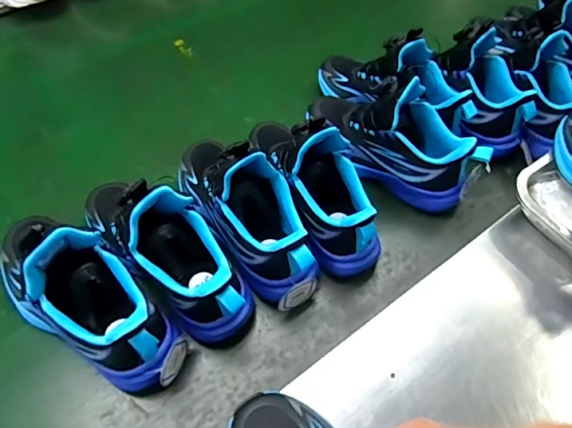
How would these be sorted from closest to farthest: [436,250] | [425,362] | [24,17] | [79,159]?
[425,362]
[436,250]
[79,159]
[24,17]

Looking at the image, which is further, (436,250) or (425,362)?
(436,250)

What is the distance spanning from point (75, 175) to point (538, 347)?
0.588m

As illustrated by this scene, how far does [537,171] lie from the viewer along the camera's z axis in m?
0.549

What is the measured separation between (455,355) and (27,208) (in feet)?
1.723

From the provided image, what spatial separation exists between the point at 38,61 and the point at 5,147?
0.325 meters

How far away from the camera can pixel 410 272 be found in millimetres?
541

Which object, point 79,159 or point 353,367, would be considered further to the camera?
point 79,159

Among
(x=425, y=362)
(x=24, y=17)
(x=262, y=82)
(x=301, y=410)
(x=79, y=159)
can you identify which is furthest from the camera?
(x=24, y=17)

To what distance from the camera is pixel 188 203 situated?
0.463 metres

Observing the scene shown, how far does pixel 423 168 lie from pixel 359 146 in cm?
8.7

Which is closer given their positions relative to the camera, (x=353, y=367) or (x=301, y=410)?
(x=301, y=410)

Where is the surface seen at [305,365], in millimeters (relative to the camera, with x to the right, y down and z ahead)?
(22, 153, 482)

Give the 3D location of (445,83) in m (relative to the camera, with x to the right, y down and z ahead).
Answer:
(0.216, -0.176, 0.606)

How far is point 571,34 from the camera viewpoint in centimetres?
67.8

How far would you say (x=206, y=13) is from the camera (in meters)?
0.965

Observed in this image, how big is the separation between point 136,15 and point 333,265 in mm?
734

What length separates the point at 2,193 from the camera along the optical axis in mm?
613

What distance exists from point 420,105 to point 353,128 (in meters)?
0.088

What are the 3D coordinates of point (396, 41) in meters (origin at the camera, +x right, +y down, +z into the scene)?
(0.142, -0.221, 0.578)

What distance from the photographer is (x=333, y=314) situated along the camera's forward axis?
20.34 inches

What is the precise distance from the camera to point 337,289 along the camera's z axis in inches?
20.99

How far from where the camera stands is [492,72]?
626 mm
